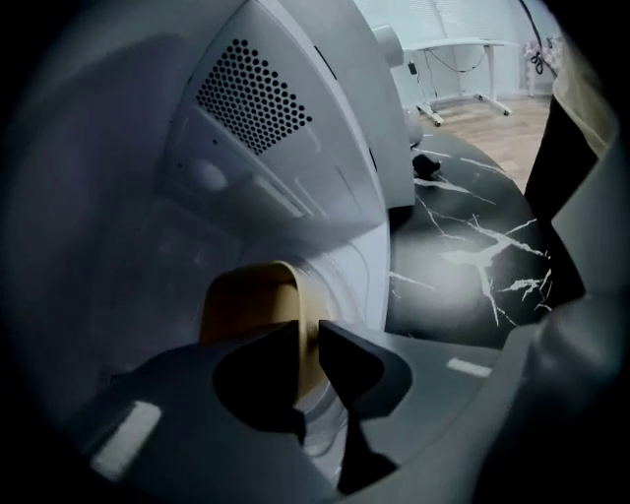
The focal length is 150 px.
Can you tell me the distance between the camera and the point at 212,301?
0.146 metres

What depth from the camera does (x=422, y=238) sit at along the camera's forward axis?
15.9 cm

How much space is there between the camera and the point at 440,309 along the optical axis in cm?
12.1

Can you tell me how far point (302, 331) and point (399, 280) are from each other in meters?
0.128

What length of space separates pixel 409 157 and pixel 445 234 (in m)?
0.103

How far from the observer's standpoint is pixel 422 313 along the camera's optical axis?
0.130 m

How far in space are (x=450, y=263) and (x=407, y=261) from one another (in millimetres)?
50

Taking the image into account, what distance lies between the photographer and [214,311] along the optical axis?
0.145 m

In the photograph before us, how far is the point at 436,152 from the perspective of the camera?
173 mm

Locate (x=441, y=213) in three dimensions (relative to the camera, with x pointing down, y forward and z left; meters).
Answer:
(-0.048, 0.154, -0.165)

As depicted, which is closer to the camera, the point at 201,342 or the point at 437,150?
the point at 201,342

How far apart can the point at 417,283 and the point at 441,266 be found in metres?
0.034

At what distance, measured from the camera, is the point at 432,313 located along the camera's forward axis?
124 millimetres

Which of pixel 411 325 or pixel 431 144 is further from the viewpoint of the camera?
pixel 431 144

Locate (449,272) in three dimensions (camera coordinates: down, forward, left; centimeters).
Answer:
(2.4, 12.9, -14.9)

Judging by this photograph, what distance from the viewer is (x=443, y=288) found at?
0.416 ft

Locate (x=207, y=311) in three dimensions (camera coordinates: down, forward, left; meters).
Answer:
(0.070, 0.142, 0.122)

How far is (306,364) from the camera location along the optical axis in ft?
0.293

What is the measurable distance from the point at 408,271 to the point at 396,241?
42 mm

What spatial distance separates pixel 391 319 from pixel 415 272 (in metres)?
0.061
